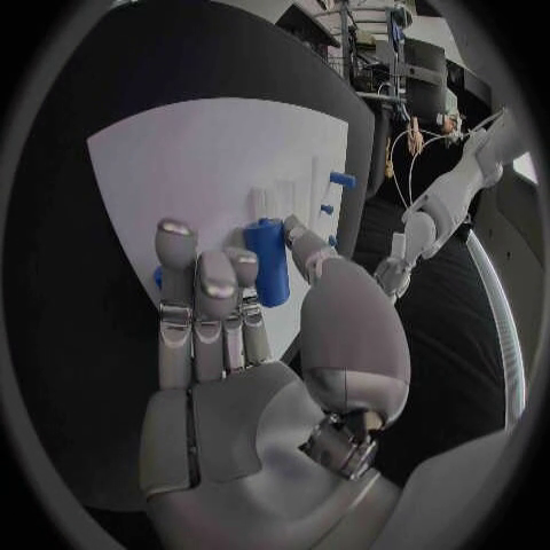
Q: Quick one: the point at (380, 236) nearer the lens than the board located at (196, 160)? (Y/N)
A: N
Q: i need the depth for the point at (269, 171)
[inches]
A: 5.5 in
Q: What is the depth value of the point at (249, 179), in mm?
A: 125 mm
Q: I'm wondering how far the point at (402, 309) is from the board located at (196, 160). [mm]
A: 1386 mm
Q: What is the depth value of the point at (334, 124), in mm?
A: 197 mm
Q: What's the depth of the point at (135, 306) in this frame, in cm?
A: 8.7 cm
